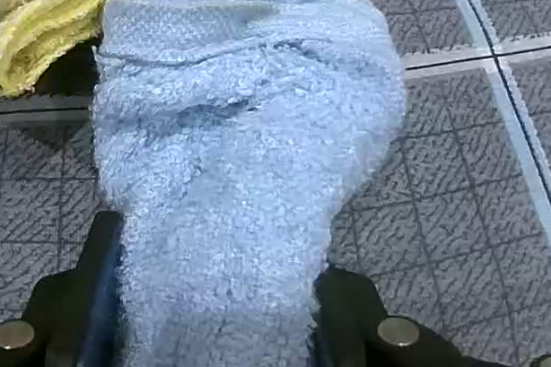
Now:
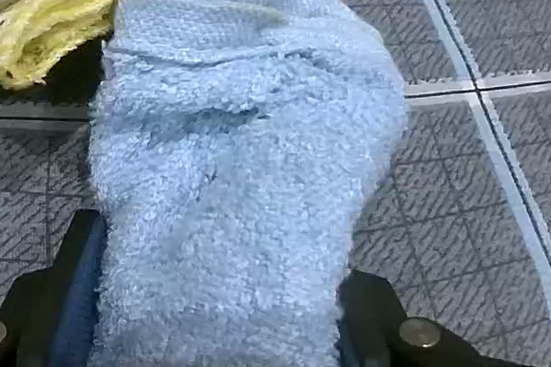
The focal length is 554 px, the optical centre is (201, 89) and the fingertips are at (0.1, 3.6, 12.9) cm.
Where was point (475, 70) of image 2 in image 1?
[492, 35]
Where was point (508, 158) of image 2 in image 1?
[525, 127]
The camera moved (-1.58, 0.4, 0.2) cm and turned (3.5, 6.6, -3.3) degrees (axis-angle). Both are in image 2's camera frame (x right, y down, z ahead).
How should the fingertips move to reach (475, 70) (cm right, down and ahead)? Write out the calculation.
Same point in image 1: (492, 35)
Lens distortion: significant, but it mostly cancels in the depth
With the camera's turn undone = (492, 35) rotated by (-3.5, -6.6, 3.3) degrees = (416, 85)
Disparity in x = 416 − 475 = -59 px
Pixels from centre = 416 − 201 = 215 px
Depth = (focal length × move right − pixels from centre × move ahead) / disparity = (554 × (-1.58) − 215 × 0.2) / (-59) = (-875.32 − 43) / (-59) = -918.32 / (-59) = 15.6 cm
Right of the camera ≈ 8.4 cm
Down from the camera ≈ -0.6 cm
Offset = (right, down, depth) − fingertips = (8.4, -0.6, 15.6) − (0.1, 3.6, 12.9) = (8.3, -4.2, 2.7) cm
Would the fingertips close on that exact spot? no
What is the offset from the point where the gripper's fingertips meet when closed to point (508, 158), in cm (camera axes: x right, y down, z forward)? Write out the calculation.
Same point in image 1: (525, 127)
Lens distortion: significant, but it mostly cancels in the depth
With the camera's turn undone = (525, 127) rotated by (-3.5, -6.6, 3.3) degrees = (443, 174)
Disparity in x = 443 − 508 = -65 px
Pixels from centre = 443 − 201 = 242 px
Depth = (focal length × move right − pixels from centre × move ahead) / disparity = (554 × (-1.58) − 242 × 0.2) / (-65) = (-875.32 − 48.4) / (-65) = -923.72 / (-65) = 14.2 cm
Right of the camera ≈ 8.9 cm
Down from the camera ≈ 2.0 cm
Offset = (right, down, depth) − fingertips = (8.9, 2.0, 14.2) − (0.1, 3.6, 12.9) = (8.8, -1.6, 1.3) cm
Would the fingertips close on that exact spot? no
